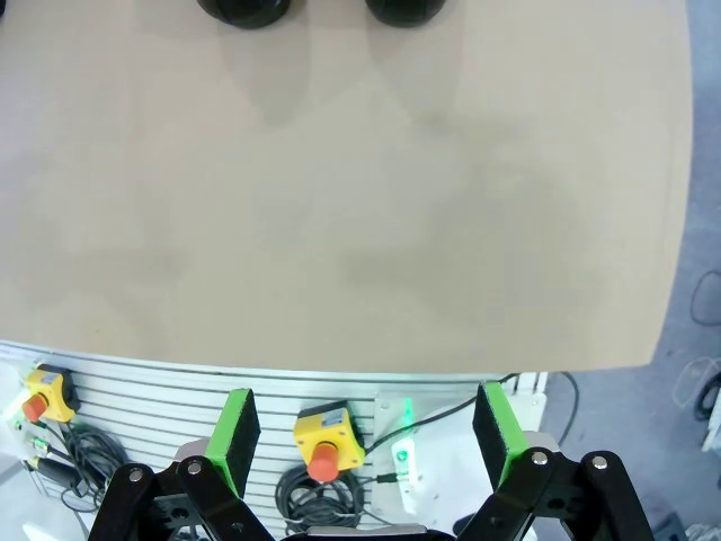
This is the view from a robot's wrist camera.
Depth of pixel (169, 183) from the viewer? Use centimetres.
It's roughly 32.3 centimetres from the lens.
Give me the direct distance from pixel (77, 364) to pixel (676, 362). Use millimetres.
They're about 1952 millimetres apart.
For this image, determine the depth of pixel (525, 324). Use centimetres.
Roughly 35.3 centimetres from the viewpoint.
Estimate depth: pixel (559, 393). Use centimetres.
136.7 centimetres.
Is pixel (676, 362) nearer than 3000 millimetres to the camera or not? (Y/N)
Y
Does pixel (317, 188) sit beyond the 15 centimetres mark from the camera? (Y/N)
Y
